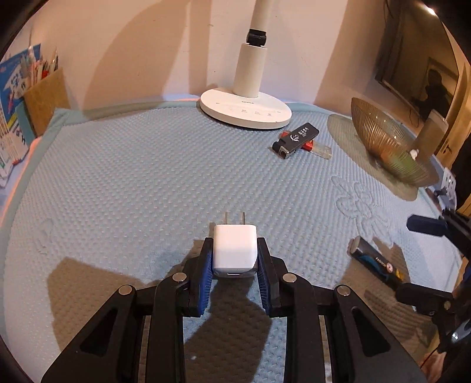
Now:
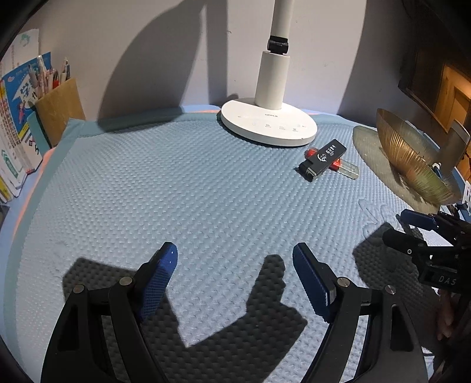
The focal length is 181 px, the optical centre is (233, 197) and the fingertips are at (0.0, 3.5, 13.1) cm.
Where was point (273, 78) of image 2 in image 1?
[250, 68]
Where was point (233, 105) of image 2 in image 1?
[212, 93]
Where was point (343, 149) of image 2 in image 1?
[315, 131]
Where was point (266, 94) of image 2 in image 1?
[243, 83]
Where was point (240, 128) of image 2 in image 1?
[217, 112]
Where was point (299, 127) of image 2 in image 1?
[274, 112]
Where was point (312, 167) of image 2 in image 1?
[284, 146]
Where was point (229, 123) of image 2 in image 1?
[208, 109]
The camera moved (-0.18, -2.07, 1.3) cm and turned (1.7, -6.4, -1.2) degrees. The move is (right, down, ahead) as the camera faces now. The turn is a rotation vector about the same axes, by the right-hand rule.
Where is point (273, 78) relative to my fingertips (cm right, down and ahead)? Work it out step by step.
Same point in image 1: (250, 68)
Lens distortion: too large to triangulate
Depth ~ 23.9 cm
Right of the camera ~ 6.3 cm
Down from the camera ~ -19.0 cm
From the fingertips = (right, down, depth) - fingertips = (6.3, -19.0, 23.9) - (0.0, 3.5, 13.1) = (6.3, -22.5, 10.8) cm
Is that point where the fingertips would close? no
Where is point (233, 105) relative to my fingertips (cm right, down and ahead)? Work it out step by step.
Same point in image 1: (212, 93)
Lens distortion: too large to triangulate
Depth ~ 27.9 cm
Right of the camera ~ 0.0 cm
Down from the camera ~ -15.6 cm
From the fingertips = (right, down, depth) - fingertips = (0.0, -15.6, 27.9) - (0.0, 3.5, 13.1) = (0.0, -19.1, 14.8) cm
Is that point where the fingertips would close? no
